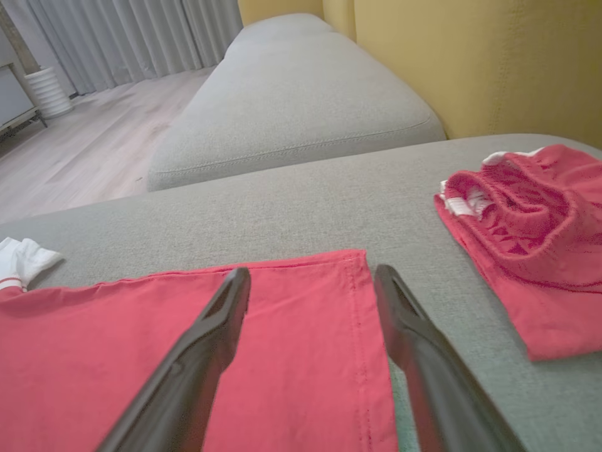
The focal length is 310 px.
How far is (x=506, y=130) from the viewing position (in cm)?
47.2

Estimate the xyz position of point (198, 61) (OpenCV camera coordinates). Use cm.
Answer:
(-107.7, -172.2, 338.7)

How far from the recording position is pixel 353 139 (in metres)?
0.52

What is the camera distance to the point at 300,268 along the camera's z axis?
0.716 ft

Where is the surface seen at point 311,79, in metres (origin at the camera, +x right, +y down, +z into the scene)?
(0.025, -0.328, 0.719)

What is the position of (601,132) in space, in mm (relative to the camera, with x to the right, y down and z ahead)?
(464, -145, 460)

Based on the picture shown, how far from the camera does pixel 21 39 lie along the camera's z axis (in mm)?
2657

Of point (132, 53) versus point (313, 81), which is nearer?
point (313, 81)

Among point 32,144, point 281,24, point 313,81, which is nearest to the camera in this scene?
point 313,81

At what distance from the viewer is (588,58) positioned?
39.8 centimetres

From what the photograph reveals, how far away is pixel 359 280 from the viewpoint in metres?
0.20

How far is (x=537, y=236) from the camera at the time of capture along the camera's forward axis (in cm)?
18.8

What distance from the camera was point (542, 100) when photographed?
0.43m

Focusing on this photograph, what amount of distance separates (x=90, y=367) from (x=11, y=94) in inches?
122.32

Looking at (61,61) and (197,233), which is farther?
(61,61)

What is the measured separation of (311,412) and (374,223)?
0.512 feet

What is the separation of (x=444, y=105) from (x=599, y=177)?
39.4 centimetres

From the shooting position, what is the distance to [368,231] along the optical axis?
0.25 m

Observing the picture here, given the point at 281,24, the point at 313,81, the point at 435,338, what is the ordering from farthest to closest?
the point at 281,24
the point at 313,81
the point at 435,338

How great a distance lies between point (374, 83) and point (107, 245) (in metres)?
0.58

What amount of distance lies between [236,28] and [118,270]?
3.61 m

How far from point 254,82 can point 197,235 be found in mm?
606

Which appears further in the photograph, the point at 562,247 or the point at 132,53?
the point at 132,53
